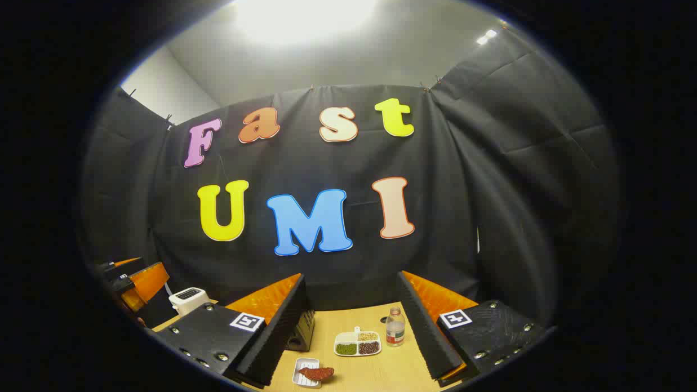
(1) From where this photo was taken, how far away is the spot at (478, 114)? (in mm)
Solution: The spot at (478, 114) sits about 572mm away.
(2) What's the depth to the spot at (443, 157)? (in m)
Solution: Maybe 0.770m.
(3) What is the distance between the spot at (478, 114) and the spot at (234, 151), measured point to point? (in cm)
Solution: roughly 115.9cm
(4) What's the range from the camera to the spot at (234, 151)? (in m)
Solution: The spot at (234, 151) sits about 0.722m away.
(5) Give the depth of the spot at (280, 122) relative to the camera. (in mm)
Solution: Estimated at 775mm.
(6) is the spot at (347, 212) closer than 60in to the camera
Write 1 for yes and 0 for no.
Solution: 1
